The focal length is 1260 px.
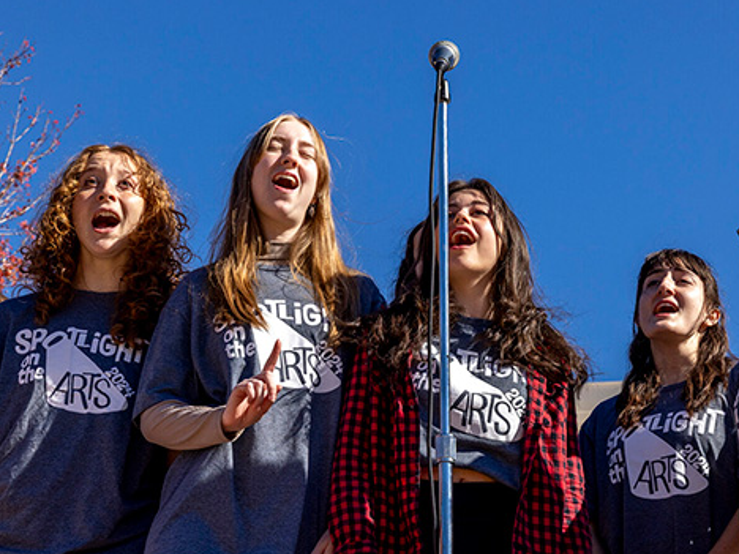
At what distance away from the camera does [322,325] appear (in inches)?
131

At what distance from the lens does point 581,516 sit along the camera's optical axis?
315 centimetres

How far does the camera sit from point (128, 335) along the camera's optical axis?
132 inches

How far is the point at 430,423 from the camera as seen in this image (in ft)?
9.63

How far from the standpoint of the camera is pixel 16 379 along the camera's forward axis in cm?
331

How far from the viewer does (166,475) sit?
3.16m

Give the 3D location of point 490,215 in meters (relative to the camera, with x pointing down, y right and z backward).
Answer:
(-0.17, 0.34, -3.53)

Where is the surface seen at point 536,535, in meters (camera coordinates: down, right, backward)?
(0.63, 0.40, -3.05)

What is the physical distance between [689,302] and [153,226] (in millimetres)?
1660

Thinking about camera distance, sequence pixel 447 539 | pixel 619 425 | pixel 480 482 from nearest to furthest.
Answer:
1. pixel 447 539
2. pixel 480 482
3. pixel 619 425

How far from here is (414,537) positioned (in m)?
3.04

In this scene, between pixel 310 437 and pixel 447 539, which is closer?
pixel 447 539

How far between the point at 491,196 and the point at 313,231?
518mm

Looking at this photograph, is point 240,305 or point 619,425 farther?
point 619,425

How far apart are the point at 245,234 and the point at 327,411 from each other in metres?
0.55

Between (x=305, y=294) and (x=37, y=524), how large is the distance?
90 cm

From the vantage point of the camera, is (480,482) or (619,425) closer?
(480,482)

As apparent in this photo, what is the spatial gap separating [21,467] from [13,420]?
139 mm

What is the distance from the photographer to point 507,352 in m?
3.28

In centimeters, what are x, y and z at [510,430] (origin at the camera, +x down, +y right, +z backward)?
(39, 36, -317)

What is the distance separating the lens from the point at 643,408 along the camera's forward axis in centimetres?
380

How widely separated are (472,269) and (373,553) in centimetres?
86

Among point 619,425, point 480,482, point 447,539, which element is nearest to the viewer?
point 447,539
